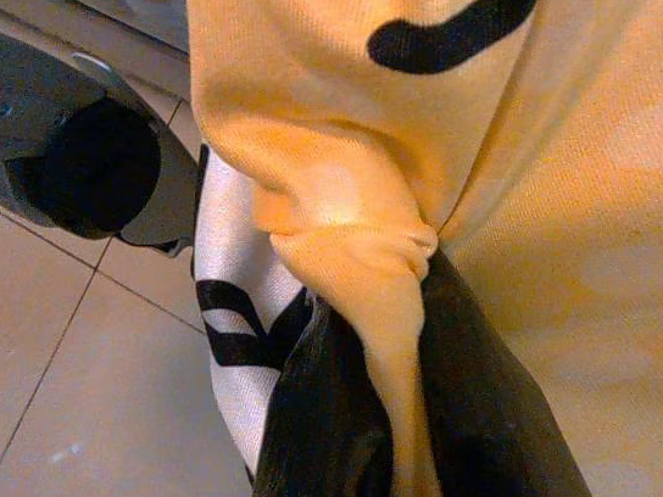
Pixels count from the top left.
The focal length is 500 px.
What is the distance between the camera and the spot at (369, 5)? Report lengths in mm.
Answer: 59
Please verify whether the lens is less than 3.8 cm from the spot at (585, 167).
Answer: No
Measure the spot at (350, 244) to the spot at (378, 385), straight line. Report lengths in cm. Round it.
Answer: 2
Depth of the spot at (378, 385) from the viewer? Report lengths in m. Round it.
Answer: 0.06
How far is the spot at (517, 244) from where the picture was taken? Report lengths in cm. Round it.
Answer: 9
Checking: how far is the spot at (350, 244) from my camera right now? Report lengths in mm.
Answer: 66
